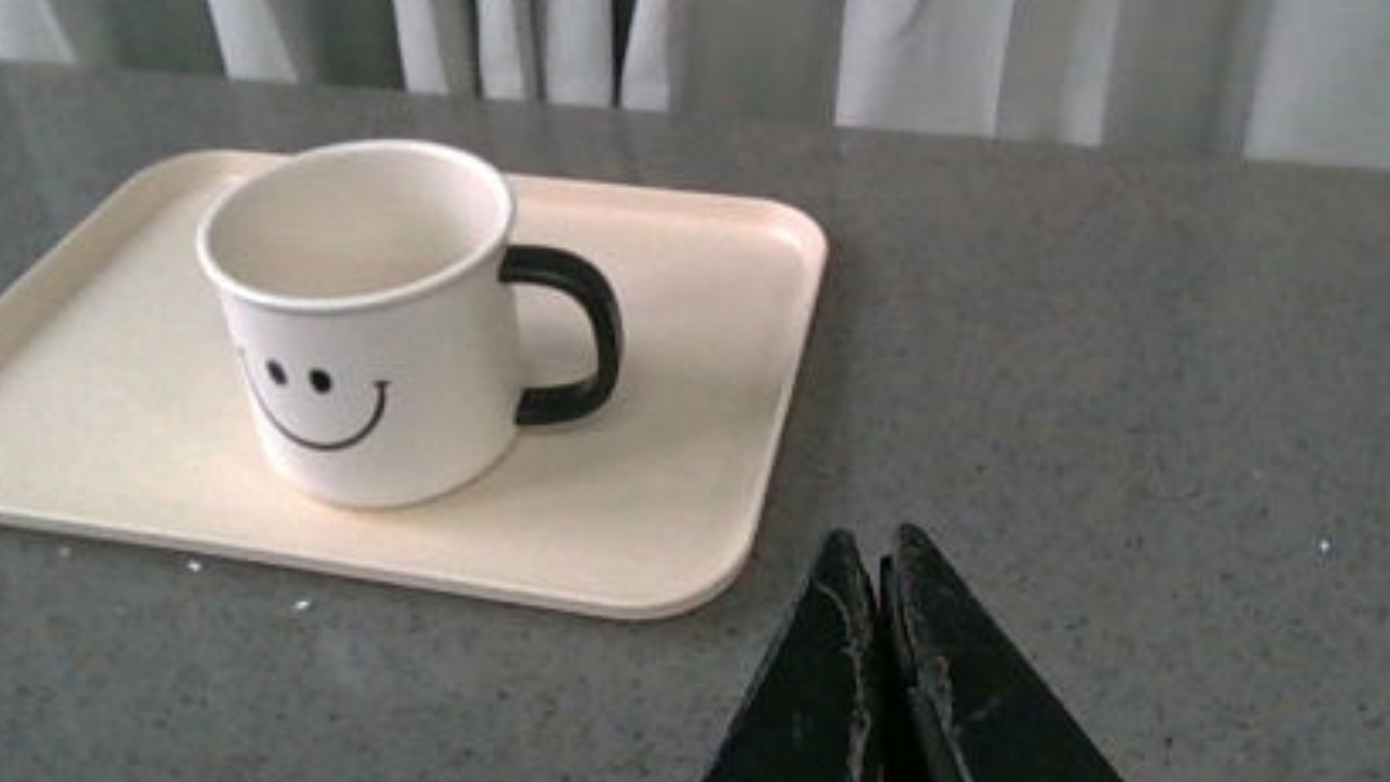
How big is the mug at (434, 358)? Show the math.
True span ≈ 11.6 cm
Opposite edges: (362, 144), (474, 476)
Apparent span = √((474 − 362)² + (476 − 144)²) = 350 px
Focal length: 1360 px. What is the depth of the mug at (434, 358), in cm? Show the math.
Distance from the camera = focal length × true span / apparent span = 1360 × 11.6 / 350 = 45.1 cm
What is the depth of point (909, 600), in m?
0.088
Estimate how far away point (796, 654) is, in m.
0.082
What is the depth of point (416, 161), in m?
0.448
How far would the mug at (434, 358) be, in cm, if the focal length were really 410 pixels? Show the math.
Distance from the camera = focal length × true span / apparent span = 410 × 11.6 / 350 = 13.6 cm
